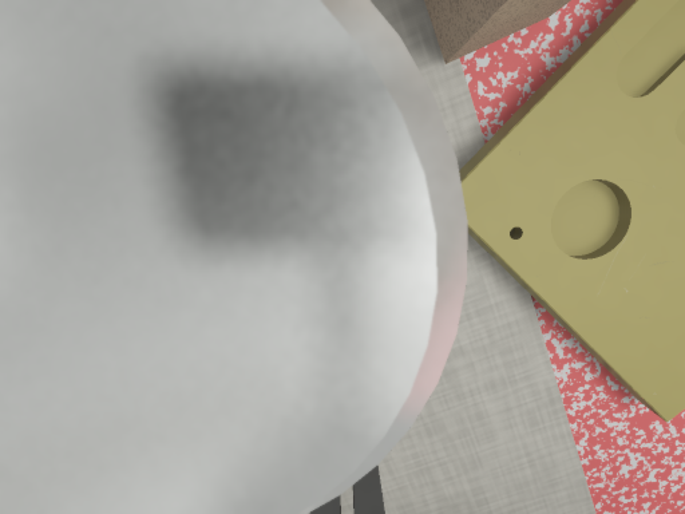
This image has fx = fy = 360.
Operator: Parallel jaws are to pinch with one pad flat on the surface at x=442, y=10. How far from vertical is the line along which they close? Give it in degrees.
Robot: Roughly 90°.
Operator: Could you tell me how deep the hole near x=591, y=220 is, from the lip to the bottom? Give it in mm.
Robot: Roughly 6 mm.
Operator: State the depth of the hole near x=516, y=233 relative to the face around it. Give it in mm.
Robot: Roughly 7 mm.
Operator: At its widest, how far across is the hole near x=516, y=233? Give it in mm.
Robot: Roughly 5 mm.
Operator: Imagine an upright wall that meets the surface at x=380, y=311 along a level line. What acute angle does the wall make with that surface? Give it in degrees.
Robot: Roughly 90°.
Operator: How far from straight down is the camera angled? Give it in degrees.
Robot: Roughly 13°.
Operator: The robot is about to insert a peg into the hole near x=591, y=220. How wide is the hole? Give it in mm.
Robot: Roughly 31 mm.
